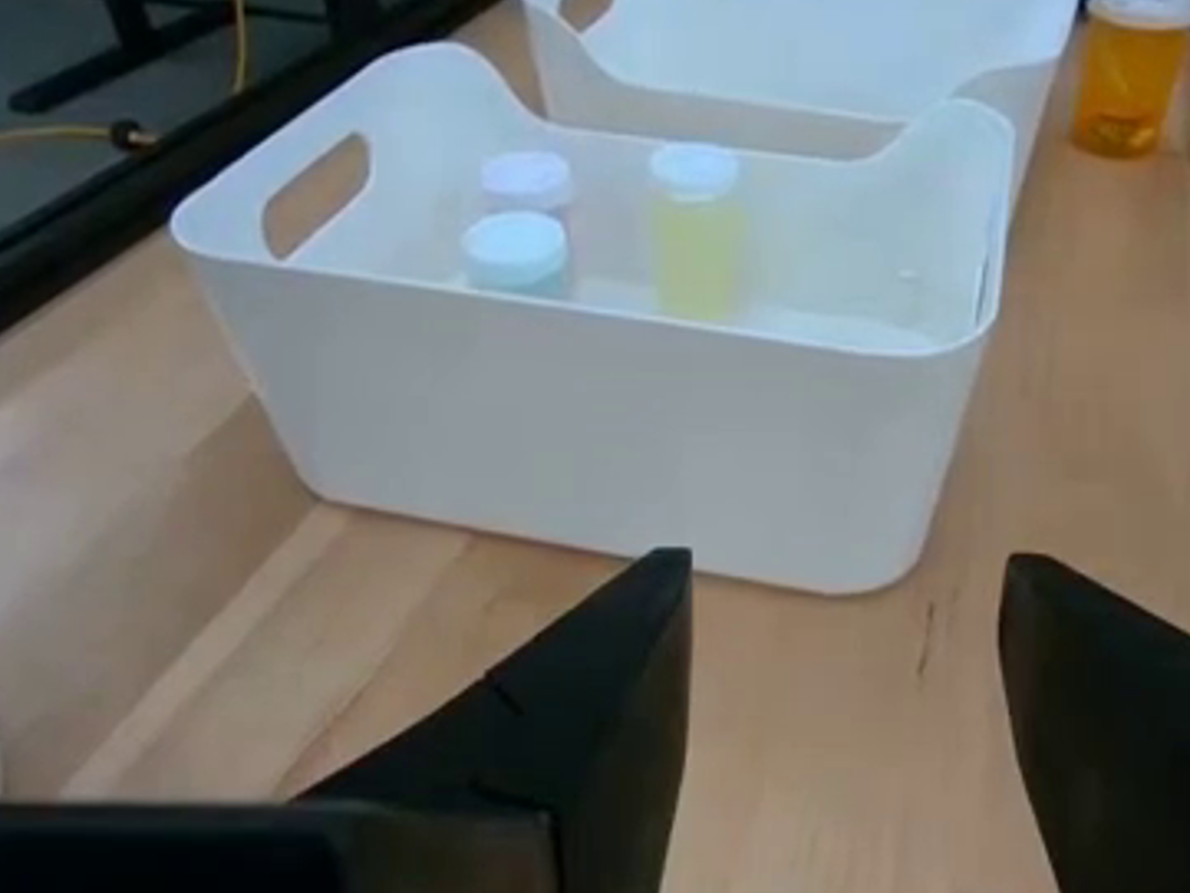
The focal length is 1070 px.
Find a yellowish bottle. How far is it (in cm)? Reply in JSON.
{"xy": [697, 215], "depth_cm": 31.5}
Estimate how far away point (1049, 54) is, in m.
0.343
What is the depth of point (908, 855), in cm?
21.6
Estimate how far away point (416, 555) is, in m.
0.276
